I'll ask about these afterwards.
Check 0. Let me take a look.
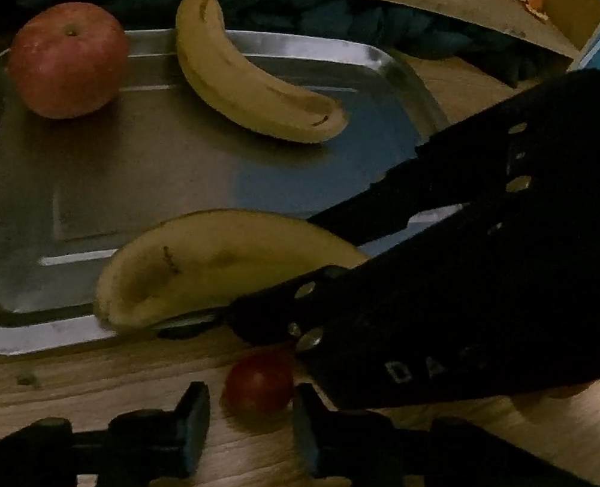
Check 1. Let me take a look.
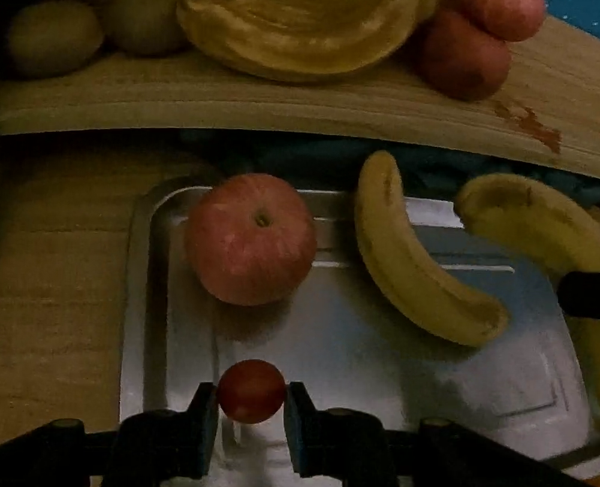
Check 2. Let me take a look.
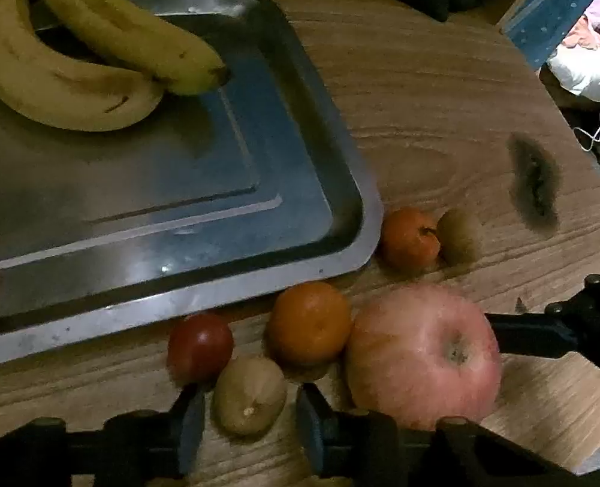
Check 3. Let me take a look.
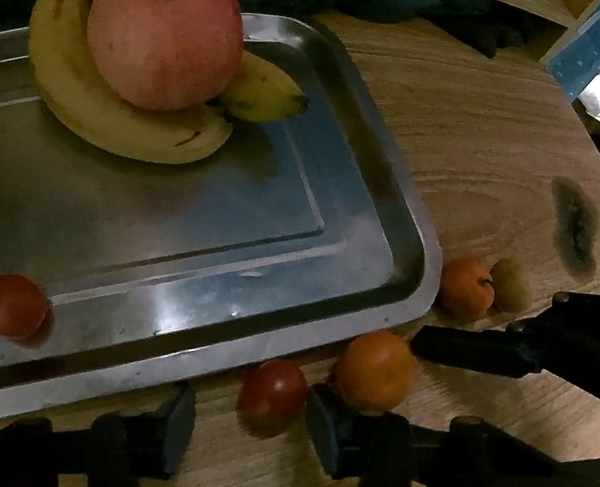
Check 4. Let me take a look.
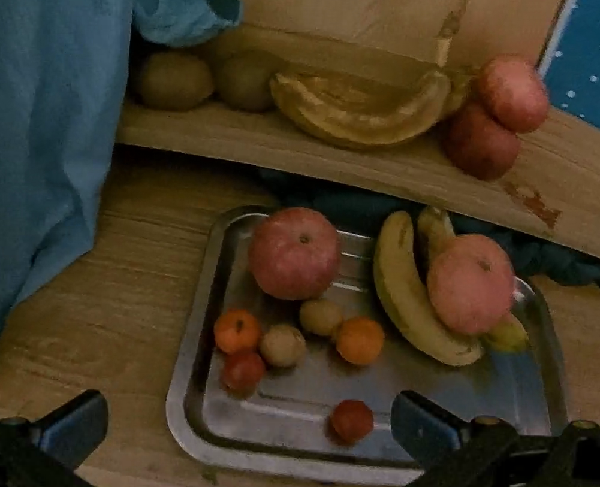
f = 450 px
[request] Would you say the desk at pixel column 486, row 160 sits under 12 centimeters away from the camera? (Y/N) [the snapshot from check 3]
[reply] N
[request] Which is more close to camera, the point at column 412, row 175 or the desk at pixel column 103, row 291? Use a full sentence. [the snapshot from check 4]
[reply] Looking at the point at column 412, row 175 and the desk at pixel column 103, row 291, the camera sits closer to the desk at pixel column 103, row 291.
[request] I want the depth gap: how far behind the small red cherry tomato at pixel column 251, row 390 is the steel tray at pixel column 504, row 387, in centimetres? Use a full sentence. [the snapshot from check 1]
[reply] The camera's distance to the steel tray at pixel column 504, row 387 is greater than its distance to the small red cherry tomato at pixel column 251, row 390 by 9.2 centimeters.
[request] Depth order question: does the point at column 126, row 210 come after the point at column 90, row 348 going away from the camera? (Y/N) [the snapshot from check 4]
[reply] Y
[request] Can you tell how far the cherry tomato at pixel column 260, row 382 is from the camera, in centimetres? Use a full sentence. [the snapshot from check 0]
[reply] The estimated depth of the cherry tomato at pixel column 260, row 382 from the camera is 15.1 centimeters.
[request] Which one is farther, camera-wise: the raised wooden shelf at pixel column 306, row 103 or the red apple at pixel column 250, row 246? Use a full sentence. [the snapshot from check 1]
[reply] When the raised wooden shelf at pixel column 306, row 103 and the red apple at pixel column 250, row 246 are compared by camera distance, the farther is the raised wooden shelf.
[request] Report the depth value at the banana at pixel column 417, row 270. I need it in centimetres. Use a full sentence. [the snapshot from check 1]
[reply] Along the camera's viewing axis, the banana at pixel column 417, row 270 is 23.4 centimeters out.
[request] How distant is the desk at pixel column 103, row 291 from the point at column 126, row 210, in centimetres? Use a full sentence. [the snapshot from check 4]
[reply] The vector from the point at column 126, row 210 to the desk at pixel column 103, row 291 has a length of 8.8 centimeters.
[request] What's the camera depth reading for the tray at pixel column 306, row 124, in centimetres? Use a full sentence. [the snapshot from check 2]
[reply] Relative to the camera, the tray at pixel column 306, row 124 sits at a depth of 23.1 centimeters.
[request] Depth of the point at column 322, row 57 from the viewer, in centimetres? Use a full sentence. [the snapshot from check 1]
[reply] The point at column 322, row 57 sits 24.2 centimeters from the camera.
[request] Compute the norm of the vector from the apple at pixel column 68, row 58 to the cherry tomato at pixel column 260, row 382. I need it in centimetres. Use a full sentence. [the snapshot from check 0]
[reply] The segment joining the apple at pixel column 68, row 58 and the cherry tomato at pixel column 260, row 382 has a length of 16.8 centimeters.
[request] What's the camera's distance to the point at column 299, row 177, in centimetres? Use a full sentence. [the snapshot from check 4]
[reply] The distance between the lens and the point at column 299, row 177 is 35.8 centimeters.
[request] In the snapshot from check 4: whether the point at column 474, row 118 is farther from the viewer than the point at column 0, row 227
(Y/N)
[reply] Y
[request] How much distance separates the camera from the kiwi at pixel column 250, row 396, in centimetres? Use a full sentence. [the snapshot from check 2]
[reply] Looking through the camera, the kiwi at pixel column 250, row 396 is about 14.7 centimeters away.
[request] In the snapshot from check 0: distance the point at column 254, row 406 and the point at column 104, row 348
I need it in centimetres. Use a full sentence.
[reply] The distance separating the point at column 254, row 406 and the point at column 104, row 348 is roughly 6.4 centimeters.
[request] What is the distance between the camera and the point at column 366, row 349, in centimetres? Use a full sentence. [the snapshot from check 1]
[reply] In camera coordinates, the point at column 366, row 349 has a depth of 23.4 centimeters.
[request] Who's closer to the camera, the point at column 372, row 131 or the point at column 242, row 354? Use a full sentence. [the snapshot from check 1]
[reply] Of the point at column 372, row 131 and the point at column 242, row 354, the shallower in depth is the point at column 242, row 354.
